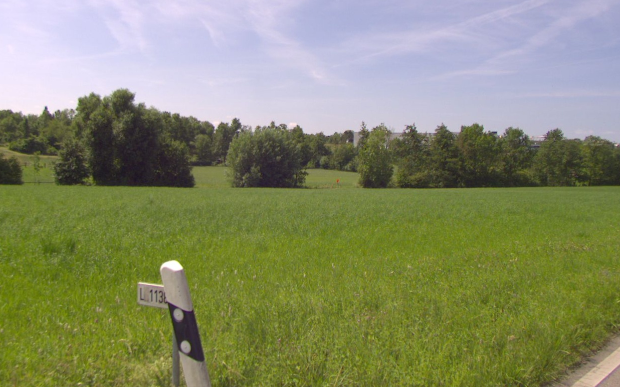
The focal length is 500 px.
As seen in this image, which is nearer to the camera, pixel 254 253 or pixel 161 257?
pixel 161 257

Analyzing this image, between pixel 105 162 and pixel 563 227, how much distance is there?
6130 centimetres

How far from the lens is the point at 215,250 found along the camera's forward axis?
8681 millimetres

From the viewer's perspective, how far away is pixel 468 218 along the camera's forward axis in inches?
683

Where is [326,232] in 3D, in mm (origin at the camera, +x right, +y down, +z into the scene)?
(351, 852, 11543)

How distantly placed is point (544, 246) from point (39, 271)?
10385 mm

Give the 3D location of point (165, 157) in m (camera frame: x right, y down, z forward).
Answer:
(-21.54, -5.09, 71.84)

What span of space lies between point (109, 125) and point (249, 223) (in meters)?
58.9

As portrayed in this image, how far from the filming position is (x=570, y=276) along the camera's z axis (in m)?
7.36

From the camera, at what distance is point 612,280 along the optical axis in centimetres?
759

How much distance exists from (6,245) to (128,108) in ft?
208

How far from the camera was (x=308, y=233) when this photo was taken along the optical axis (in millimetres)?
11593

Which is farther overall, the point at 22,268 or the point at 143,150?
the point at 143,150

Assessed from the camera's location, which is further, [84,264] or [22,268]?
[84,264]

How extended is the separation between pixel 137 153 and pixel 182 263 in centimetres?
6380

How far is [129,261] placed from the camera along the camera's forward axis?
23.3 feet

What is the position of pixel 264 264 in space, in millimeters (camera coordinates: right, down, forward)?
(-738, 1086, 7929)

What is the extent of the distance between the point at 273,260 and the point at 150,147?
6339cm

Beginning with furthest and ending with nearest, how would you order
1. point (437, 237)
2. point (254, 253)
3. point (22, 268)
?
point (437, 237), point (254, 253), point (22, 268)

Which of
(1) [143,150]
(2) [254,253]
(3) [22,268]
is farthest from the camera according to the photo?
(1) [143,150]

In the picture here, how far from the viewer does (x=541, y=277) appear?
24.2ft

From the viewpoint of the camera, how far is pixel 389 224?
1393 cm

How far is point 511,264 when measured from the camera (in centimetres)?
851
